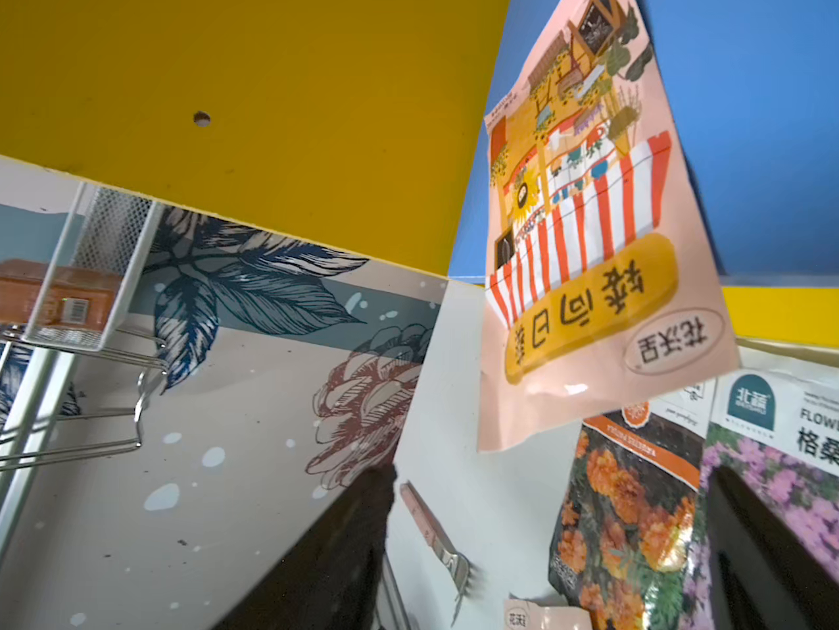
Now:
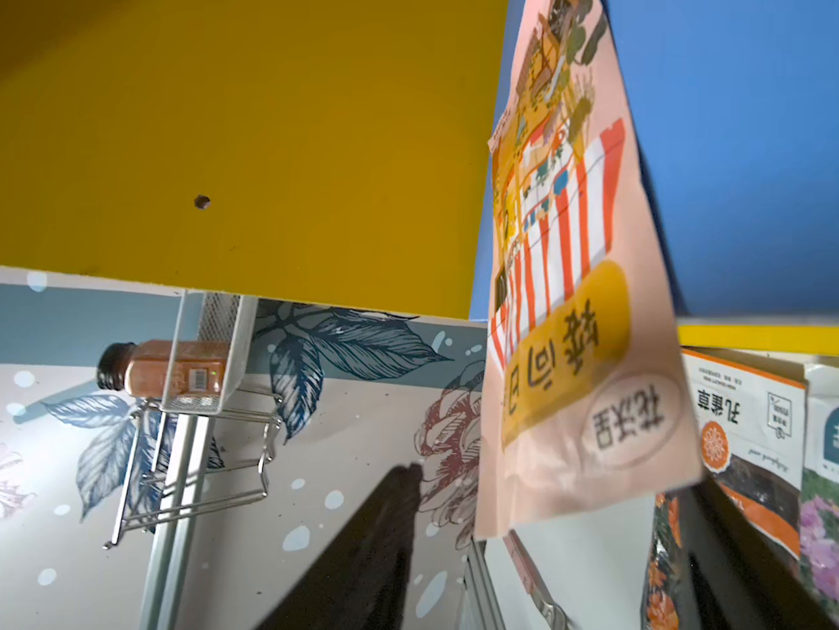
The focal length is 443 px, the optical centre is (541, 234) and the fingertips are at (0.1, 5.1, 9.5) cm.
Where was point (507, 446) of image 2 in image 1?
[528, 373]
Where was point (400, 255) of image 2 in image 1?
[391, 208]
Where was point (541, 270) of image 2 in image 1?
[575, 236]
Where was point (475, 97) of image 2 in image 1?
[471, 73]
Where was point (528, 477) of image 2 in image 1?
[559, 391]
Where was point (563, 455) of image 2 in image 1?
[601, 371]
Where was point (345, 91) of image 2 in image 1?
[354, 39]
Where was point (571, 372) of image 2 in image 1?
[612, 312]
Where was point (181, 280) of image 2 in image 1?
[173, 194]
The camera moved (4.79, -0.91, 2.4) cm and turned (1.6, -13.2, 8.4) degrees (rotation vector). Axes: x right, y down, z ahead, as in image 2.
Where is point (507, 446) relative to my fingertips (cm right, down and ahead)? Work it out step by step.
Match in image 1: (528, 373)
Lens distortion: small
With the camera's turn undone = (528, 373) rotated by (-1.6, 13.2, -8.4) degrees = (654, 383)
Disparity in x = 654 - 507 = 147 px
Pixels from centre = 654 - 541 = 113 px
Depth = (focal length · move right - pixels from centre · move ahead) / disparity = (443 · 4.79 - 113 · 2.4) / 147 = (2121.97 - 271.2) / 147 = 1850.77 / 147 = 12.6 cm
Right of the camera ≈ -1.0 cm
Down from the camera ≈ 5.6 cm
Offset = (right, down, depth) - fingertips = (-1.0, 5.6, 12.6) - (0.1, 5.1, 9.5) = (-1.1, 0.5, 3.1) cm
Would the fingertips close on that exact spot? no
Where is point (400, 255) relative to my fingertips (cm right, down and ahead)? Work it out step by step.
Match in image 1: (391, 208)
Lens distortion: small
With the camera's turn undone = (391, 208) rotated by (-1.6, 13.2, -8.4) degrees = (497, 235)
Disparity in x = 497 - 400 = 97 px
Pixels from centre = 497 - 541 = -44 px
Depth = (focal length · move right - pixels from centre · move ahead) / disparity = (443 · 4.79 - (-44) · 2.4) / 97 = (2121.97 - (-105.6)) / 97 = 2227.57 / 97 = 23.0 cm
Right of the camera = (x - centre x) · depth / focal length = (400 - 541) · 23.0 / 443 = -7.3 cm
Down from the camera = (y - centre y) · depth / focal length = (255 - 234) · 23.0 / 443 = 1.1 cm
Offset = (right, down, depth) - fingertips = (-7.3, 1.1, 23.0) - (0.1, 5.1, 9.5) = (-7.4, -4.0, 13.5) cm
Would the fingertips close on that exact spot? no
